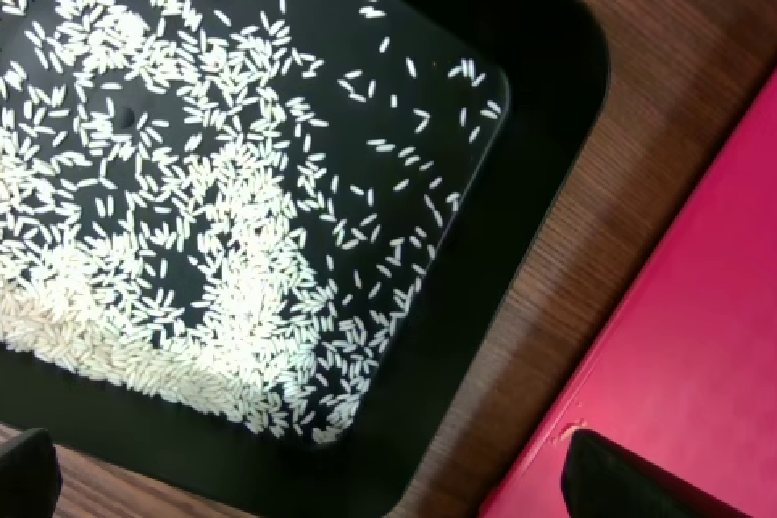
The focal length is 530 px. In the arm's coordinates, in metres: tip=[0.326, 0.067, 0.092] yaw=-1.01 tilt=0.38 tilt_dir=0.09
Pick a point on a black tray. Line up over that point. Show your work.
Black tray: at (326, 488)
Spot straight below the gripper: (264, 330)
Gap right in the image ≈ 0.020 m
Gap up in the image ≈ -0.054 m
Image right, in the arm's axes = (cos(yaw), sin(yaw)) = (cos(-1.01), sin(-1.01)) = (0.532, -0.847)
Image up, in the arm's axes = (-sin(yaw), cos(yaw)) = (0.847, 0.532)
Move = gap right * image right + gap up * image up = 0.020 * (0.532, -0.847) + (-0.054) * (0.847, 0.532) = (-0.035, -0.046) m
Goal = tip + move = (0.326, 0.067) + (-0.035, -0.046) = (0.291, 0.021) m
Length of the move = sqrt((-0.035)^2 + (-0.046)^2) = 0.058 m
Lined up before the move (within 0.02 m)? 0.058 >= 0.02, so no
